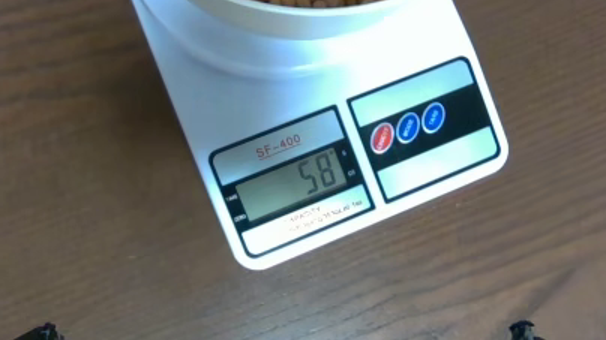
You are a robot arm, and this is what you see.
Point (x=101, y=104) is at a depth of 254 millimetres.
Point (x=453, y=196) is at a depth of 268 millimetres.
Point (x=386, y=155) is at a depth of 248 millimetres.
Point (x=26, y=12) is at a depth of 257 millimetres.
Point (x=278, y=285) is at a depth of 251 millimetres.
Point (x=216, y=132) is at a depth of 237 millimetres.
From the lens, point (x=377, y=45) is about 251 millimetres away.
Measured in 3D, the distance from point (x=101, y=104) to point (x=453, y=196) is 195 millimetres.
